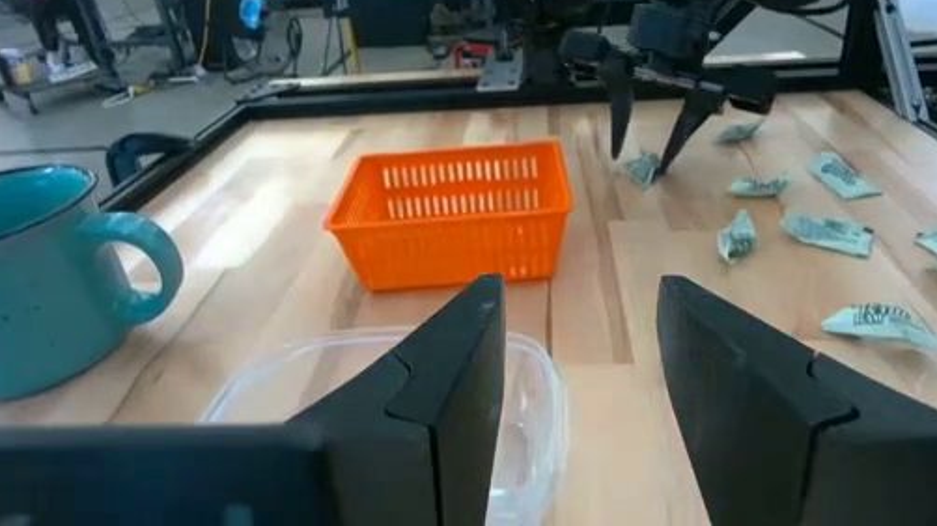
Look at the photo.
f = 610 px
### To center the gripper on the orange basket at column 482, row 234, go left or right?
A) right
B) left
B)

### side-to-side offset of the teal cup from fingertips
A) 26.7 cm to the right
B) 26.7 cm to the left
B)

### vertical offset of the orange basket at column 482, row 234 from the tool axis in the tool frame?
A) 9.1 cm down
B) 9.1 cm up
A)

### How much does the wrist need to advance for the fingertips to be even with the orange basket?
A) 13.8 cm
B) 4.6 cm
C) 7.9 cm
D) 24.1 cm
D)

